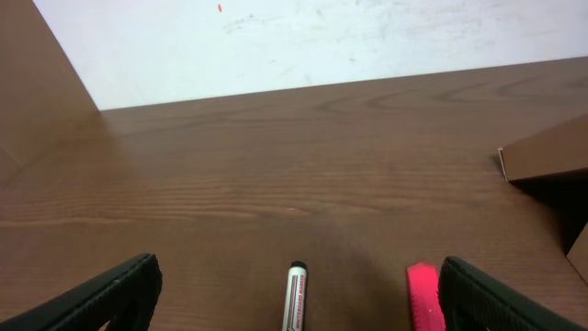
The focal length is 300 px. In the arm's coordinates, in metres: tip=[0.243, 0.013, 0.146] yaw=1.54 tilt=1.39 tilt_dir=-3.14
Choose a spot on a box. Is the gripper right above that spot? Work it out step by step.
Box: pixel (547, 157)
Going straight down, the gripper lands: below the picture
Error right in the picture ~ 0.206 m
Error up in the picture ~ 0.155 m
Picture right, in the arm's axes = (cos(yaw), sin(yaw)) = (cos(1.54), sin(1.54)) = (0.031, 1.000)
Picture up, in the arm's axes = (-sin(yaw), cos(yaw)) = (-1.000, 0.031)
Move = error right * picture right + error up * picture up = 0.206 * (0.031, 1.000) + 0.155 * (-1.000, 0.031) = (-0.149, 0.211) m
New position = tip + move = (0.243, 0.013) + (-0.149, 0.211) = (0.094, 0.224) m
Distance to move = sqrt((-0.149)**2 + 0.211**2) = 0.258 m
Lined up (within 0.02 m)? 0.258 >= 0.02, so no
